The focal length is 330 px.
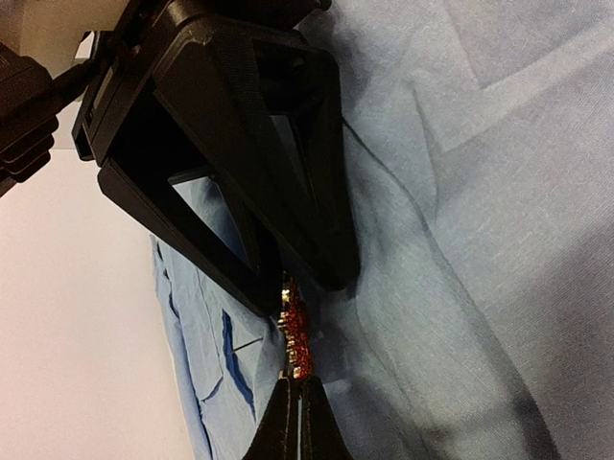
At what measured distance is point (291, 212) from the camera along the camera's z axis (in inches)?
3.21

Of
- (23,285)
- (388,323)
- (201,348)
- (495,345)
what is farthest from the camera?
(23,285)

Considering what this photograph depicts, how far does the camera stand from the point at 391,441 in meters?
0.081

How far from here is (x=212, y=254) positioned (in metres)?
0.107

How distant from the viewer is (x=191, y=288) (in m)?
0.316

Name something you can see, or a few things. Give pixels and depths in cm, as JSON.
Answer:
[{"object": "brooch", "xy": [295, 331], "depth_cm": 10.1}]

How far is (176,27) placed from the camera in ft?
0.209

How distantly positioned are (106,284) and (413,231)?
2.320 feet

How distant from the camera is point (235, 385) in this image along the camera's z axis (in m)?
0.202

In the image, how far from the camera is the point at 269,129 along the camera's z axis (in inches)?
3.00

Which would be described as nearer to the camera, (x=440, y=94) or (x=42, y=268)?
(x=440, y=94)

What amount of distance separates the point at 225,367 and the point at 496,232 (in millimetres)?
215

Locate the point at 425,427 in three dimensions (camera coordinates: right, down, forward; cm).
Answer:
(3.5, 5.6, 7.3)

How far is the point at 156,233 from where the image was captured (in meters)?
0.106

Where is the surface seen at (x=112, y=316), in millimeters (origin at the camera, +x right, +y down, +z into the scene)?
(-381, 191, 581)

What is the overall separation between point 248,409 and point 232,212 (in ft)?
0.433

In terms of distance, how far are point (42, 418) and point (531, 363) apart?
0.699 meters

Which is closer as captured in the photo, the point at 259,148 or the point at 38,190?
the point at 259,148
